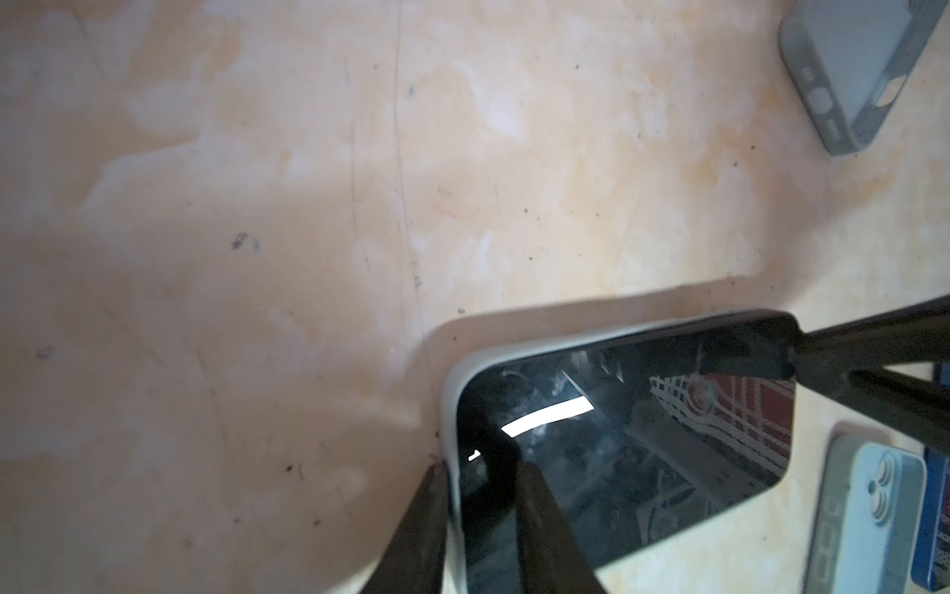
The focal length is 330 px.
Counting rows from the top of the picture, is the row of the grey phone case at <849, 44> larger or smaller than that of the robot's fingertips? The row number is smaller for the grey phone case at <849, 44>.
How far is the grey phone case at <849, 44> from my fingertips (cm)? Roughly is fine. The grey phone case at <849, 44> is 27cm away.
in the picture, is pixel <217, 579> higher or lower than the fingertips In the picture, pixel <217, 579> appears lower than the fingertips.
